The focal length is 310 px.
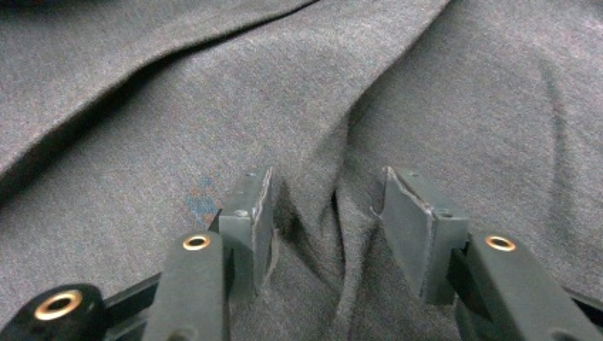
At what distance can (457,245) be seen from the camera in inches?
2.81

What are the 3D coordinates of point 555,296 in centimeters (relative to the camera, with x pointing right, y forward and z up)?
(4.5, 5.4, -2.2)

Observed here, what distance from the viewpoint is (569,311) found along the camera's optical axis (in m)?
0.051

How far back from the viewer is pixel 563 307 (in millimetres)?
52

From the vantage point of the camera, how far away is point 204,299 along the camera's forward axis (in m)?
0.054

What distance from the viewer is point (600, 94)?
10.9 cm

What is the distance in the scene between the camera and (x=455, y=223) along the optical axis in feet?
0.229

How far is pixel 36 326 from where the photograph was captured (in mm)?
50

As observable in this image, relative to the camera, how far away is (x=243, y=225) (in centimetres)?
7.0

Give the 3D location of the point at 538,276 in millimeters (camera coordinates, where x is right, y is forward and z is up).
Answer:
(46, 59, -20)

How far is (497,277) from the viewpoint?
2.35 inches
